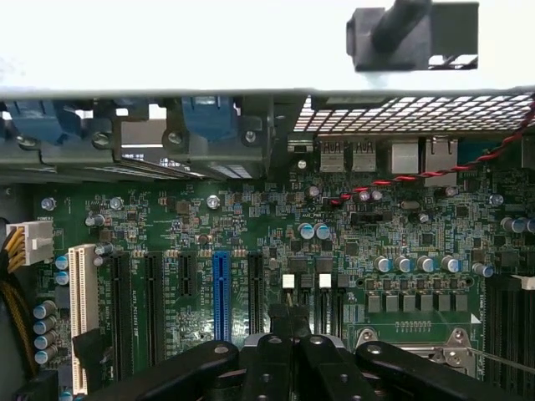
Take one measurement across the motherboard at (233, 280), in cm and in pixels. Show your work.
Physical size ~ 29.4 cm
Opposite edges: (39, 288), (518, 270)
Size in pixels = sqrt((518 - 39)**2 + (288 - 270)**2) = 479 px
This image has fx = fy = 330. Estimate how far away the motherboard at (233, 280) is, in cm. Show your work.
Distance from the camera = focal length * physical size / size in pixels = 330 * 29.4 / 479 = 20.3 cm
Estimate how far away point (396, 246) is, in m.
0.199
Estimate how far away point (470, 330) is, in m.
0.200
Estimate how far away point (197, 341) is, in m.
0.201
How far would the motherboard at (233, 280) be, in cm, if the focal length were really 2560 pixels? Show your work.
Distance from the camera = focal length * physical size / size in pixels = 2560 * 29.4 / 479 = 157.1 cm
